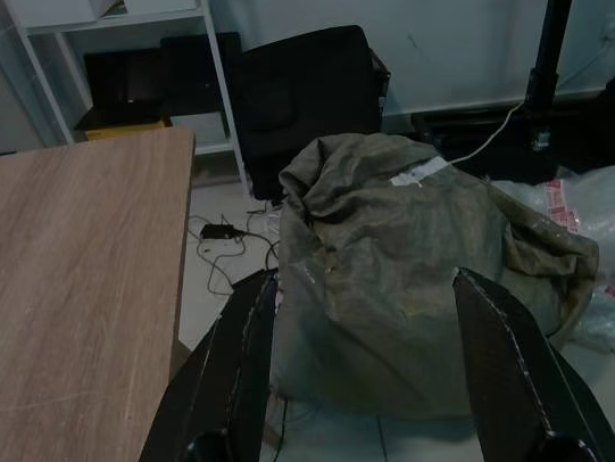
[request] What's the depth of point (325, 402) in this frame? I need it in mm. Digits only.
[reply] 883
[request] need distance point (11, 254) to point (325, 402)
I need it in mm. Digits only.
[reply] 634
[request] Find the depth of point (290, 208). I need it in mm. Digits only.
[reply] 806
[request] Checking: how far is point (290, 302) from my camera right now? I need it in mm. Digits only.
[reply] 827
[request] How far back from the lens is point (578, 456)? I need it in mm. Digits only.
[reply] 64
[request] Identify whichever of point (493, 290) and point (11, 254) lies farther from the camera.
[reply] point (11, 254)
